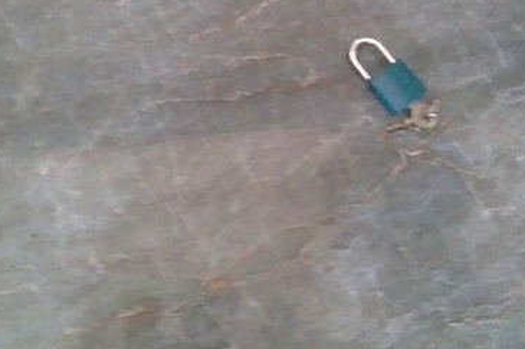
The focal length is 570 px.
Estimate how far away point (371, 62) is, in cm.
32.8
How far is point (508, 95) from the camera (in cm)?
32.7
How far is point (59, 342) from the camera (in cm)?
26.9
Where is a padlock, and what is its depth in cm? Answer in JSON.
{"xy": [396, 85], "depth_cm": 31.5}
